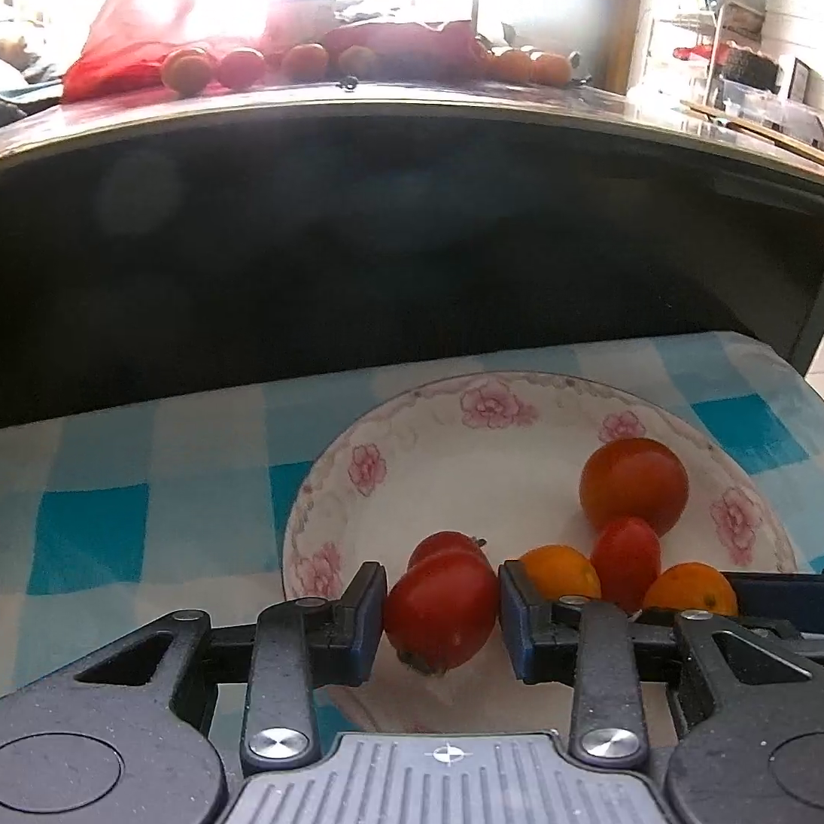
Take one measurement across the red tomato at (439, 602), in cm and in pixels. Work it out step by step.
True size ≈ 2.8 cm
Opposite edges: (421, 562), (467, 661)
Size in the image = √((467 − 421)² + (661 − 562)²) = 109 px
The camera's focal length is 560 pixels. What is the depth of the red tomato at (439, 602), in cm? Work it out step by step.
Distance = focal length × true size ÷ size in the image = 560 × 2.8 ÷ 109 = 14.4 cm
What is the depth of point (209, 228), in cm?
20.9
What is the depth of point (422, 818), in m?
0.05
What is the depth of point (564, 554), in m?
0.17
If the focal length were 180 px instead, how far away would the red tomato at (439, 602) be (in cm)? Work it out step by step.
Distance = focal length × true size ÷ size in the image = 180 × 2.8 ÷ 109 = 4.6 cm
